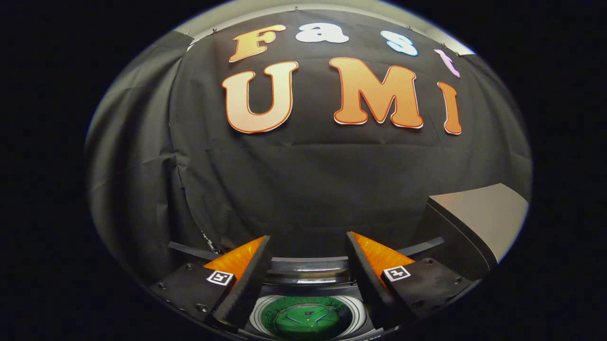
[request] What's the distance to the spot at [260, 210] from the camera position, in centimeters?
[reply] roughly 63.5 cm
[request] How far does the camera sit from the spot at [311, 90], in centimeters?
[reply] roughly 46.7 cm
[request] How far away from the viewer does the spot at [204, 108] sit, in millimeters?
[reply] roughly 513 mm
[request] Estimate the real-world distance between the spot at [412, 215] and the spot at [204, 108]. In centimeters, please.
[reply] roughly 111.9 cm
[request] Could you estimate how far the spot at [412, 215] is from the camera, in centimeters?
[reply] roughly 56.8 cm
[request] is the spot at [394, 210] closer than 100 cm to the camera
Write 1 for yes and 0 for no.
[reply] 1
